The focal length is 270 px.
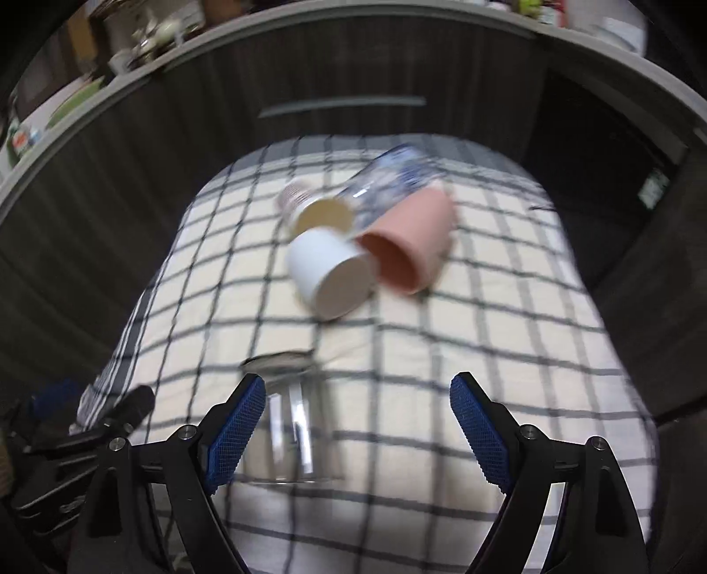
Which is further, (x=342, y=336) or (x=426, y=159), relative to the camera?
(x=426, y=159)

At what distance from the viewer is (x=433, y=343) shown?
0.236 metres

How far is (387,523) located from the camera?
15.9cm

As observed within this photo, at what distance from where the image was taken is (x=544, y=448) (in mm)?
61

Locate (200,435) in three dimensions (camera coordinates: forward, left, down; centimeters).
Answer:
(7.0, 5.1, 4.3)

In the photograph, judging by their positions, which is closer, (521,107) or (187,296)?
(187,296)

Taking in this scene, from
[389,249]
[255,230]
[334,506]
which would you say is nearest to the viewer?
[334,506]

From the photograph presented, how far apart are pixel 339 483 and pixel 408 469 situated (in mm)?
55

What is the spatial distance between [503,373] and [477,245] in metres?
0.151

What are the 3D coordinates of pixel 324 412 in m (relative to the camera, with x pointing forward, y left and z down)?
(0.211, 0.028, 0.089)

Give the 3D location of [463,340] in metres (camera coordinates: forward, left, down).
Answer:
(0.235, -0.096, 0.034)

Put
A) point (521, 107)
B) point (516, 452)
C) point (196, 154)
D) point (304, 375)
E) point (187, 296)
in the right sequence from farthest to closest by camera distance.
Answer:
1. point (196, 154)
2. point (521, 107)
3. point (187, 296)
4. point (304, 375)
5. point (516, 452)

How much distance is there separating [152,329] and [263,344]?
0.544 feet

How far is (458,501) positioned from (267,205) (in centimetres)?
41.0

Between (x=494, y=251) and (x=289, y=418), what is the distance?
27.7 cm

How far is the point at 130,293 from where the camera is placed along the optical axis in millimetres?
695

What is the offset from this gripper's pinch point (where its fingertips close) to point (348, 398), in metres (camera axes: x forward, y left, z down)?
(0.087, 0.010, 0.042)

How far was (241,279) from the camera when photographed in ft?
0.951

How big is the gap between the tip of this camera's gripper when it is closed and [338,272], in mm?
104

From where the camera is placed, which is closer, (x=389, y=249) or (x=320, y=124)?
(x=389, y=249)

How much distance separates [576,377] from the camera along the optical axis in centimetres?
19.9

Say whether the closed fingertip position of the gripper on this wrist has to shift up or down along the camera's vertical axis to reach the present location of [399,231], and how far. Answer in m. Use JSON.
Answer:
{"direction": "up", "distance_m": 0.095}

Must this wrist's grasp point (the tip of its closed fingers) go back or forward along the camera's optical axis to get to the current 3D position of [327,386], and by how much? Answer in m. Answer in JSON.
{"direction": "forward", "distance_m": 0.093}

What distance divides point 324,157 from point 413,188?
21.0 cm

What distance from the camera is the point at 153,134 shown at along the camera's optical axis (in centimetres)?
64.9

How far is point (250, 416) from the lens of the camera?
0.097 meters

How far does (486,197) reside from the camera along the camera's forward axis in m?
0.333
